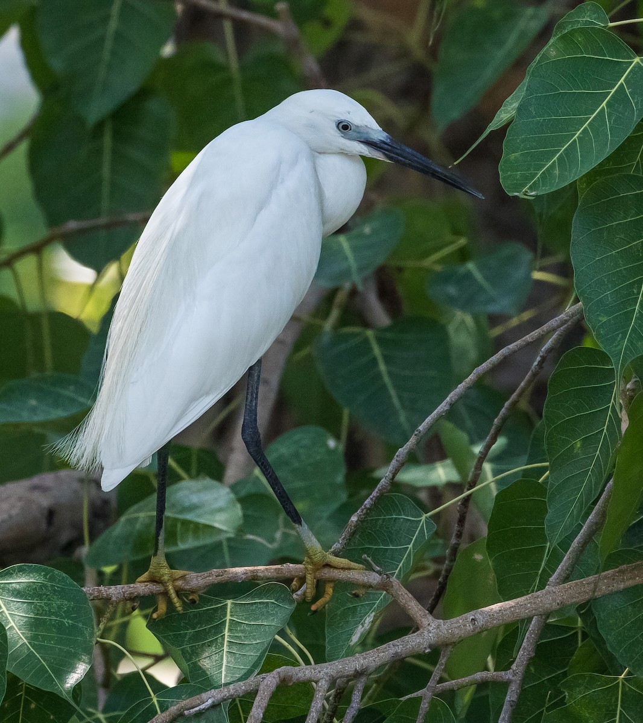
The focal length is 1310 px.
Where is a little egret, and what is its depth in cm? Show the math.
Location: (228, 289)
Endpoints: (142, 578), (327, 90)
Span in the image = √((327 − 142)² + (578 − 90)²) = 522 px
Real span ≈ 32.0 cm
Depth = focal length × real span / span in the image = 1310 × 32.0 / 522 = 80.3 cm
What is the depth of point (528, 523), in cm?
69.4
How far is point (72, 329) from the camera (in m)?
1.068
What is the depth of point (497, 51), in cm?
103.9
